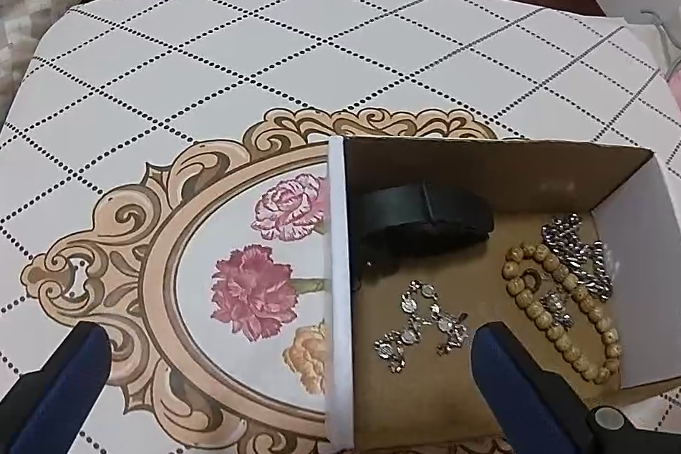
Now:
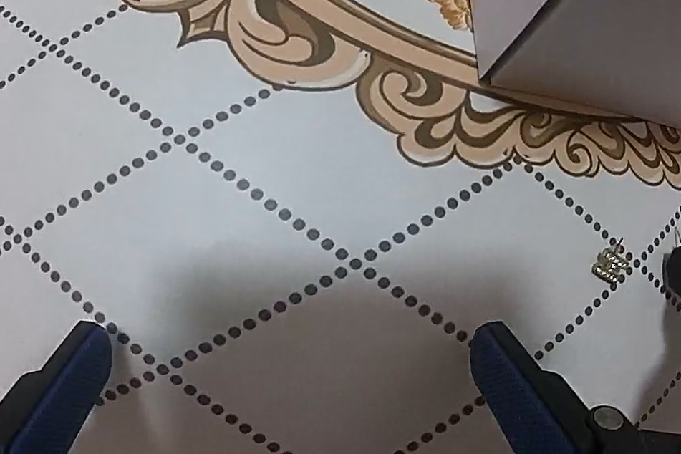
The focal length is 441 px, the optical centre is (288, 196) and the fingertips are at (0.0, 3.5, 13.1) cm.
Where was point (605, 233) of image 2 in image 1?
out of view
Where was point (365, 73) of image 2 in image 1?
[243, 436]
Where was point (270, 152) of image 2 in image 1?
out of view
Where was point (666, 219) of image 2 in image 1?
out of view
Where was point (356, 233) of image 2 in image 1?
out of view
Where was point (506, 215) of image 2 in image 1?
out of view
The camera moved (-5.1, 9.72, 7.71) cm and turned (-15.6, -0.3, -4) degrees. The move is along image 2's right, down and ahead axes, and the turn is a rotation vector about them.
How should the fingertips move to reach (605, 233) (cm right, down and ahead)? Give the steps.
In image 1: out of view, so can't triangulate
Depth ≈ 12.4 cm
Right of the camera ≈ 11.0 cm
Down from the camera ≈ 1.3 cm
From the fingertips = (right, down, depth) − fingertips = (11.0, 1.3, 12.4) − (0.0, 3.5, 13.1) = (11.0, -2.2, -0.7) cm
If I closed now, would that point be between the fingertips? no
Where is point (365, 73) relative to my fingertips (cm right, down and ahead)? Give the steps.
In image 1: (243, 436)
Lens distortion: too large to triangulate
Depth ≈ 13.4 cm
Right of the camera ≈ 2.4 cm
Down from the camera ≈ -3.9 cm
From the fingertips = (right, down, depth) − fingertips = (2.4, -3.9, 13.4) − (0.0, 3.5, 13.1) = (2.4, -7.4, 0.3) cm
If I closed now, would that point be between the fingertips? no
